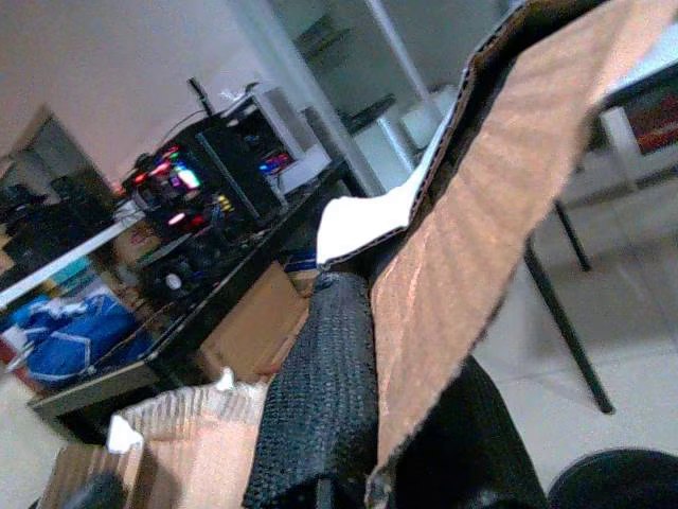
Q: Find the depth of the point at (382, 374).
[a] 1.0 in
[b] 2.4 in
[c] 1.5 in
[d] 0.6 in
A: b
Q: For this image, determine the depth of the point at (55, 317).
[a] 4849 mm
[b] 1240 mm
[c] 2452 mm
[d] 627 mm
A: b
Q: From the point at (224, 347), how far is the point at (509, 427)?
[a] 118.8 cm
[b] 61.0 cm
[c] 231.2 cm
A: a
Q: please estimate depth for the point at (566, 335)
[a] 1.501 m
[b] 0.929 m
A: b
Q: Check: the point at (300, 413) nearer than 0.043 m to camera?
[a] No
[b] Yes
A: a
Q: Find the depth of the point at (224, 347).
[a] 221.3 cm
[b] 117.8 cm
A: b
